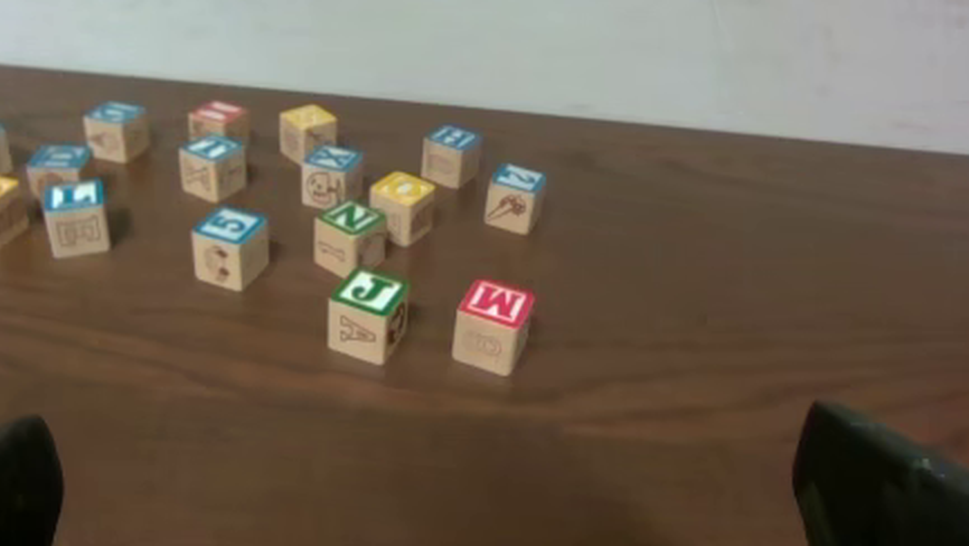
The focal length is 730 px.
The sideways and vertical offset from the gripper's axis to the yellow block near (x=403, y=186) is 0.008 metres to the left and 0.095 metres down.
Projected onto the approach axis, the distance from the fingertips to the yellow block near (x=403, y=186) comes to 0.330 metres.
